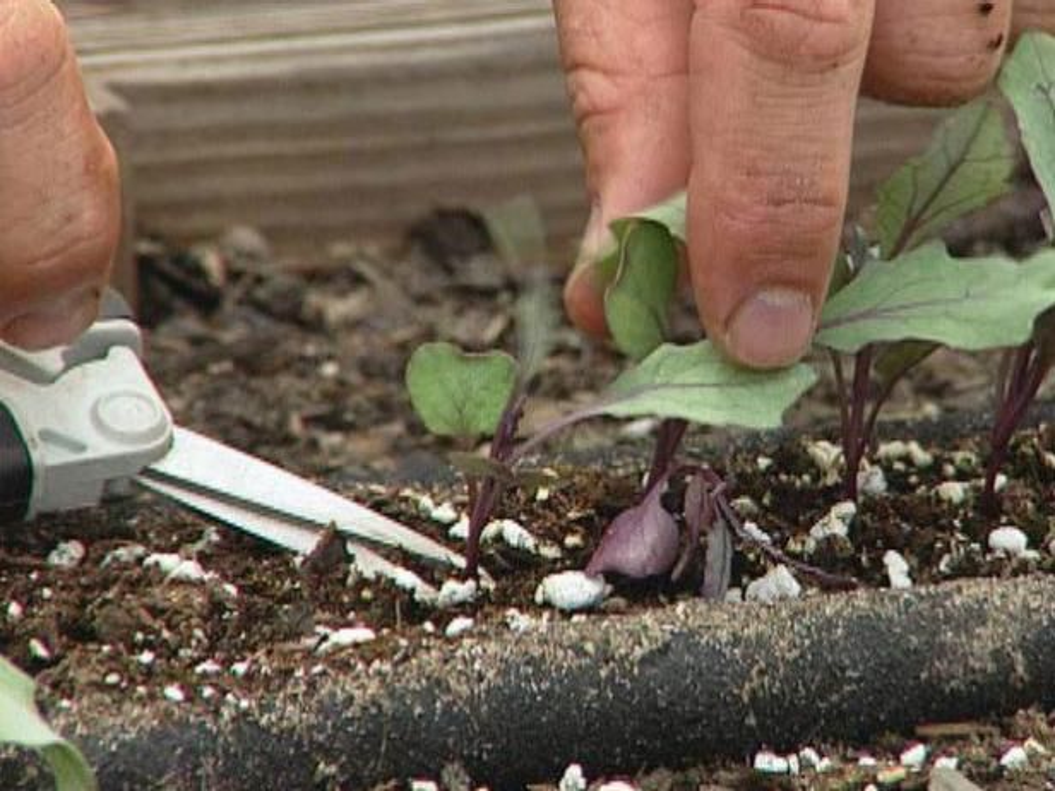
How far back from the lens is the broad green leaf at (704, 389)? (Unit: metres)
0.474 metres
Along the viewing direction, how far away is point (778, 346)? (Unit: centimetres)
46.8 centimetres
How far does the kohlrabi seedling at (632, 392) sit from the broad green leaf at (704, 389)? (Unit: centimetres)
1.0 centimetres
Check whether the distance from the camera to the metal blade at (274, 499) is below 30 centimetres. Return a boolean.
False
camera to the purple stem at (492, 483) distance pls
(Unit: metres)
0.492 metres
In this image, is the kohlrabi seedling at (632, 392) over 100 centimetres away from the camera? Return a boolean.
False
